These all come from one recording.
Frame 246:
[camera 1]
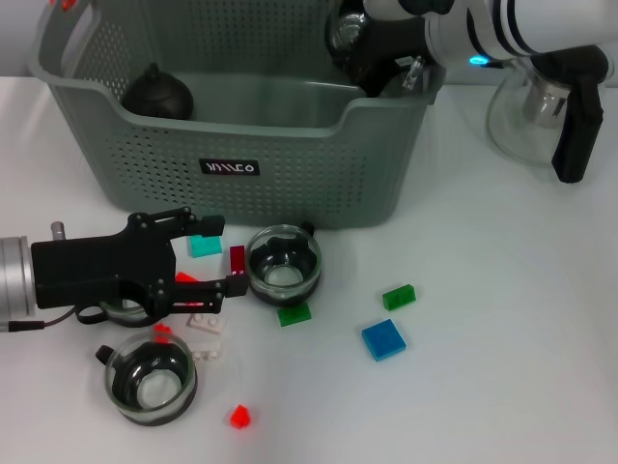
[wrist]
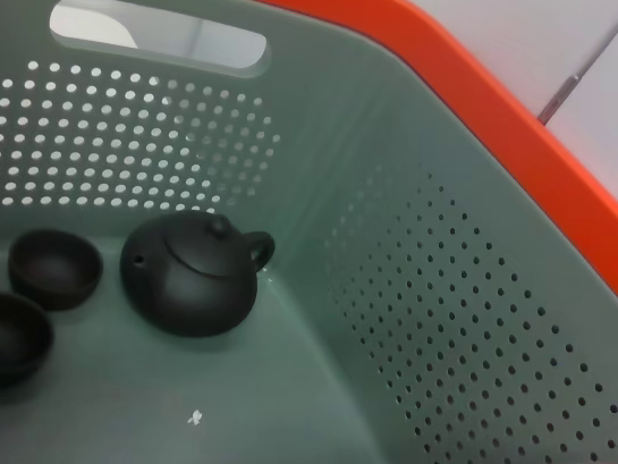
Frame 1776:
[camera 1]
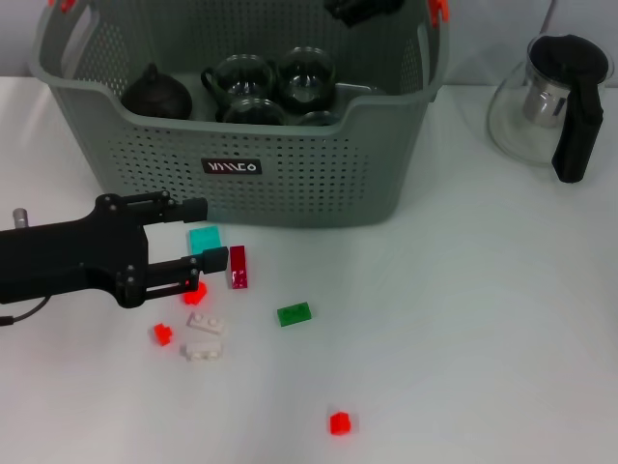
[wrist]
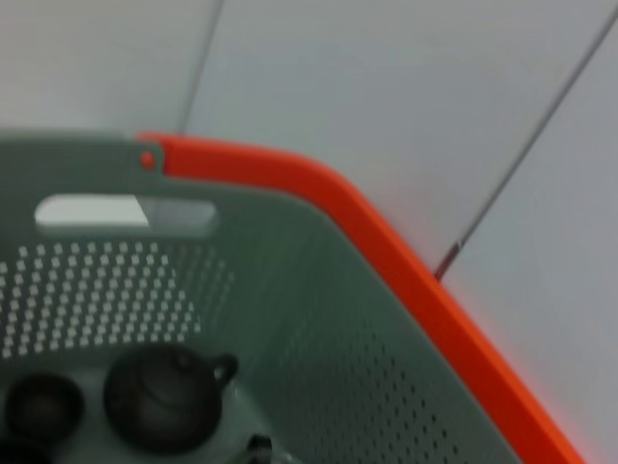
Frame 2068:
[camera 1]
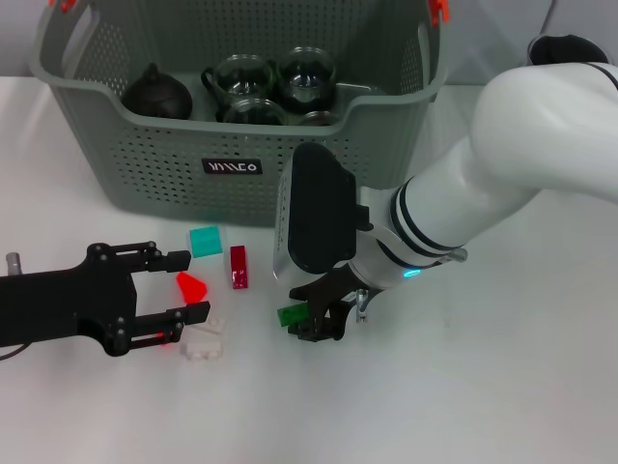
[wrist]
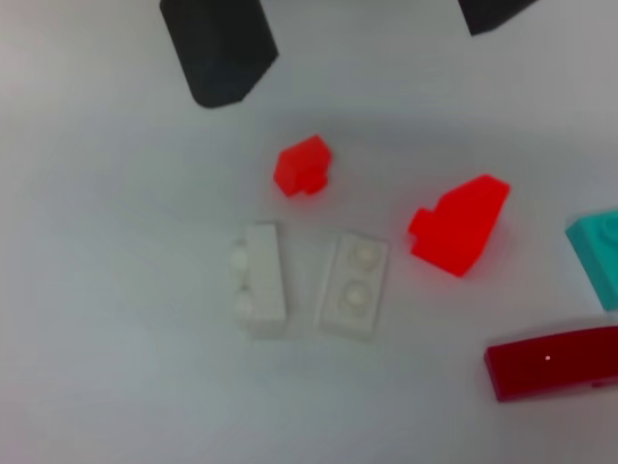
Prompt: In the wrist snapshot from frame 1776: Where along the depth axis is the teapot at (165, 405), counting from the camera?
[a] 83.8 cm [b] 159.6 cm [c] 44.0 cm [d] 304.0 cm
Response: [c]

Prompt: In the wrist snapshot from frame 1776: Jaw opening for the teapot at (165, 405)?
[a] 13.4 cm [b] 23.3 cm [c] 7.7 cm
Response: [c]

